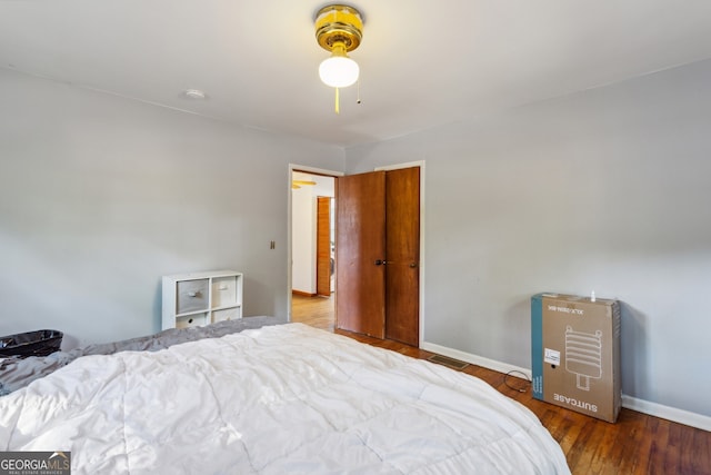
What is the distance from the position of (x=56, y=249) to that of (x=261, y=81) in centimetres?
198

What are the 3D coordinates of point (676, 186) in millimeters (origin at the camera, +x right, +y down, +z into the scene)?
(2207, -352, 2291)

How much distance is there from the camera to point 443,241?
3.55 metres

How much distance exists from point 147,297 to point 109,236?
595mm

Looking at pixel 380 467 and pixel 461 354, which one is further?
pixel 461 354

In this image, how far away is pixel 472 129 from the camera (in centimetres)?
331

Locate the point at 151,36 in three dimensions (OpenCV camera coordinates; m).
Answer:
(-1.18, -1.16, 1.93)

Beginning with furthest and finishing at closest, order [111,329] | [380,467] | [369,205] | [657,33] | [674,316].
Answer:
[369,205] > [111,329] > [674,316] > [657,33] > [380,467]

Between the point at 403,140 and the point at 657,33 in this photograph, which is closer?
the point at 657,33

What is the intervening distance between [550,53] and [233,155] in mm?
2860

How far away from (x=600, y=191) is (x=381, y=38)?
6.65 ft

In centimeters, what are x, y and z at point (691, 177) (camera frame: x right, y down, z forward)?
(226, -40, 224)

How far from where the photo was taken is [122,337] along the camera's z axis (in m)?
2.78

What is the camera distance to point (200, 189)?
10.6ft

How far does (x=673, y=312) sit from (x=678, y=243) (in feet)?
1.56

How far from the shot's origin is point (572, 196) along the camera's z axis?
8.87ft

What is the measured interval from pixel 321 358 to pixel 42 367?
3.92ft

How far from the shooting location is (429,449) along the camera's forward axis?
2.95 ft

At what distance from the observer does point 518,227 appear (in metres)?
3.02

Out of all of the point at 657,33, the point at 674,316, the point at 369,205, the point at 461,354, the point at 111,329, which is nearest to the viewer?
the point at 657,33

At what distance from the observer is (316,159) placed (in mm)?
4199

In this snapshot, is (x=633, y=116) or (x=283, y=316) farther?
(x=283, y=316)

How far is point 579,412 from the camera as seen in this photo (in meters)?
2.40
